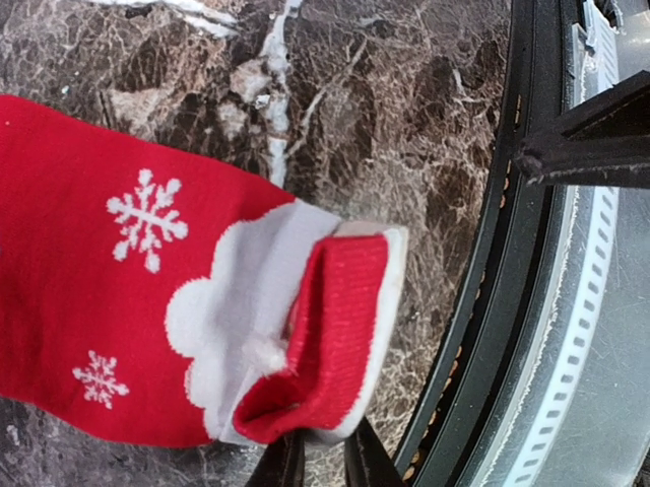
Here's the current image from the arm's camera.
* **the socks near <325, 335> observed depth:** 0.075 m
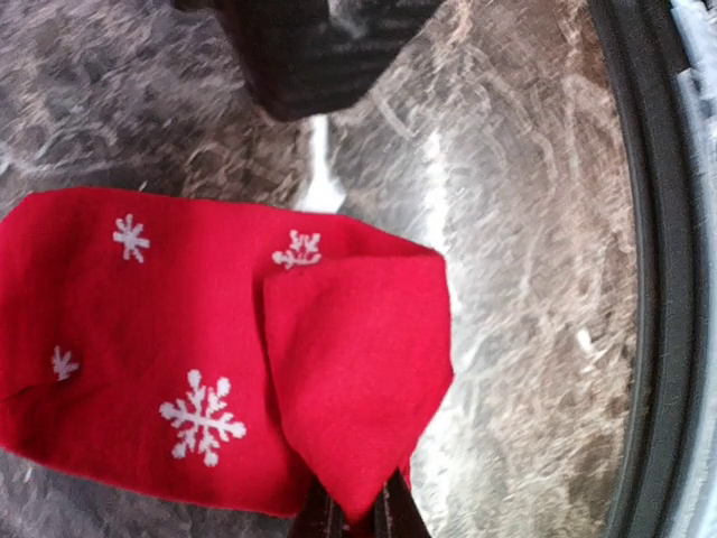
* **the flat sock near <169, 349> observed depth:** 0.089 m
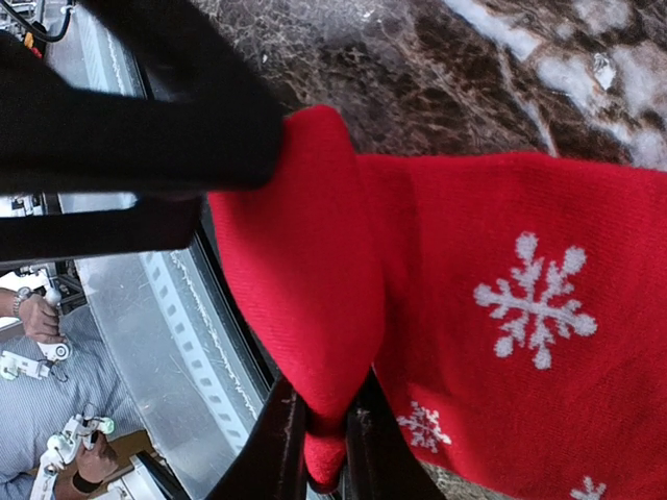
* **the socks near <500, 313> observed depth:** 0.073 m
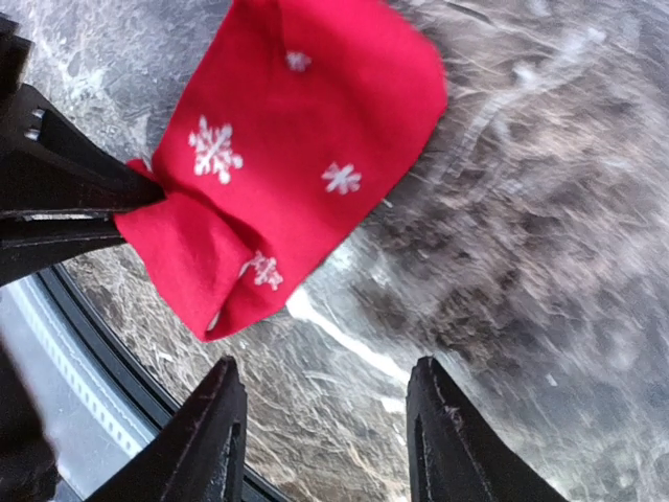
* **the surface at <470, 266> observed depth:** 0.113 m
